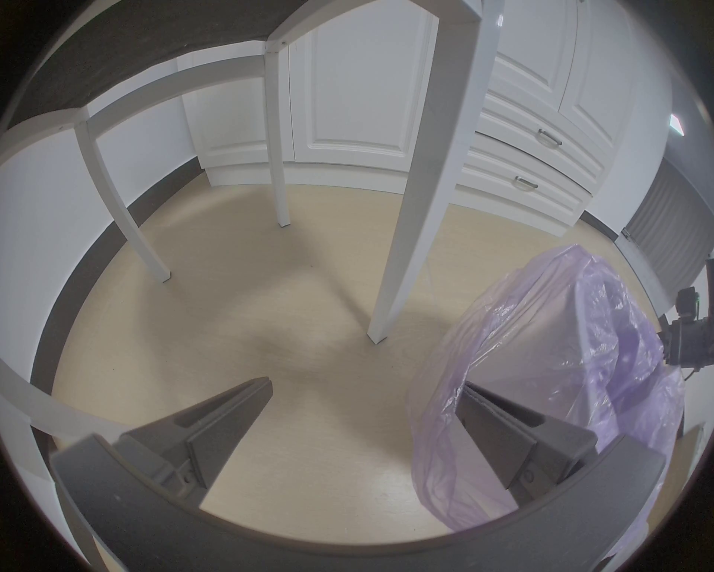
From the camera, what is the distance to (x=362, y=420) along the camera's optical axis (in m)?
0.230

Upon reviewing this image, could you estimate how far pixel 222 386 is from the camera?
0.234 m

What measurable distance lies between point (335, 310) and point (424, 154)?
27.5cm

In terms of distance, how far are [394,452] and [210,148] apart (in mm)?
955

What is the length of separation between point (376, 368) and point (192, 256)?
0.496 metres

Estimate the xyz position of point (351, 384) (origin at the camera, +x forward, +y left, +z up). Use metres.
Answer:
(0.260, 0.007, -0.140)

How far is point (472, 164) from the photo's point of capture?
49.7cm

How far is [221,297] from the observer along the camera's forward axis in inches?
12.92

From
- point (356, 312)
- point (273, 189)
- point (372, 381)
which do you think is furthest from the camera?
point (273, 189)

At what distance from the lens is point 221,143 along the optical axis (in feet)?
1.572

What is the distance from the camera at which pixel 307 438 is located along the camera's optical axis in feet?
0.685

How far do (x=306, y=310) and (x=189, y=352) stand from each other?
0.225 metres

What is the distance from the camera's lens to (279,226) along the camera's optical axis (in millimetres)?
468

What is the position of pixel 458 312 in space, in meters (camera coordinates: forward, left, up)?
(0.349, -0.198, -0.051)

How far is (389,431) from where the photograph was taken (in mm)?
223

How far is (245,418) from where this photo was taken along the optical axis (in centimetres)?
6.6

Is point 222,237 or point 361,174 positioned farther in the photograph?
point 361,174

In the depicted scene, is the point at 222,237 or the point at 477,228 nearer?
the point at 222,237

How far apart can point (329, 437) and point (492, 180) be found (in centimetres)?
81.1

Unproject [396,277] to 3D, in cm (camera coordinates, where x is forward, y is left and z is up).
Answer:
(18.1, -3.7, 0.9)

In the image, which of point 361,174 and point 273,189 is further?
point 361,174

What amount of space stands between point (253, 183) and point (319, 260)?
503 mm

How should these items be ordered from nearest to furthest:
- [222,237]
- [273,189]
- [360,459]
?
[360,459] → [273,189] → [222,237]
